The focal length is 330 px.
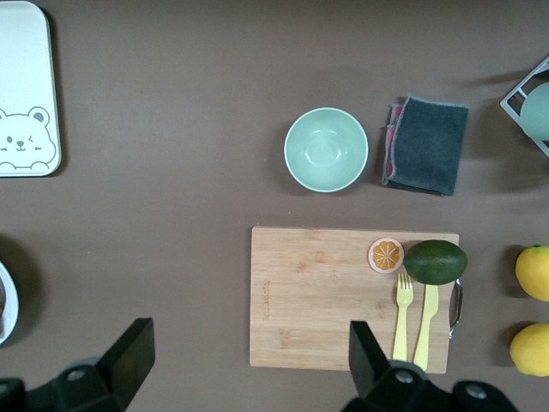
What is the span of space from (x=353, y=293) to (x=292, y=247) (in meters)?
0.124

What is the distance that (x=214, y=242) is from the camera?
0.551 metres

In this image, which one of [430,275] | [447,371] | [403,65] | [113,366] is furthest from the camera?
[447,371]

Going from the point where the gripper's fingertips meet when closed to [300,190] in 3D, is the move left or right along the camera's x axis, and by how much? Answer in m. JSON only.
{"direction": "right", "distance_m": 0.049}

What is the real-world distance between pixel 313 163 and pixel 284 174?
0.167 ft

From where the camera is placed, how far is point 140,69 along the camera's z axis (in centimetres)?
52.4

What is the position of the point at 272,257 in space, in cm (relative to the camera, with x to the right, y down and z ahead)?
(-0.7, 8.0, 53.6)

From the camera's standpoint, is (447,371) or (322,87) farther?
(447,371)

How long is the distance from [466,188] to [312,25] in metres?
0.351

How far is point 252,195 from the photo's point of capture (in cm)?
54.0

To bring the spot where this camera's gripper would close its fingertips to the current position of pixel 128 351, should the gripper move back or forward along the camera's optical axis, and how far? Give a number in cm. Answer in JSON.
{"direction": "back", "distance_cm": 4.1}

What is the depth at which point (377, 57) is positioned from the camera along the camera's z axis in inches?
20.02

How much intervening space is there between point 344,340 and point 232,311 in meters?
0.192

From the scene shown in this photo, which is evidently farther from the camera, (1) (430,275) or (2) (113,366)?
(1) (430,275)

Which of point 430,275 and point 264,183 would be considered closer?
point 430,275

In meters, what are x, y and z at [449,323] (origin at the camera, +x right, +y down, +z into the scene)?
(0.287, 0.192, 0.545)

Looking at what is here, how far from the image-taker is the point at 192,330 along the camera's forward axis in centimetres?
56.9

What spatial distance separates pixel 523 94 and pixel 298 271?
1.435 ft

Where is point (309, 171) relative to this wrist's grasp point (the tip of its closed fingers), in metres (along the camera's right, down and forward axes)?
(0.061, -0.115, 0.347)

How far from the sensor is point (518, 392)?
55.9 cm

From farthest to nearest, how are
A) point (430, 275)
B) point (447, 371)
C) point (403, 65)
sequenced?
point (447, 371), point (403, 65), point (430, 275)

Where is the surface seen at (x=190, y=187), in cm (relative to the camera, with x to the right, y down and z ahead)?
(-14.0, -3.2, 54.2)

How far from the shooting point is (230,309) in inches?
22.13

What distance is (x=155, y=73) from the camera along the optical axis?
20.63 inches

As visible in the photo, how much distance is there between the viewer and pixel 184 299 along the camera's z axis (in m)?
0.564

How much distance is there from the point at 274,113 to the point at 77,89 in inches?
12.62

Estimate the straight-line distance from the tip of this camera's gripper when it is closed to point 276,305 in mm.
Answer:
394
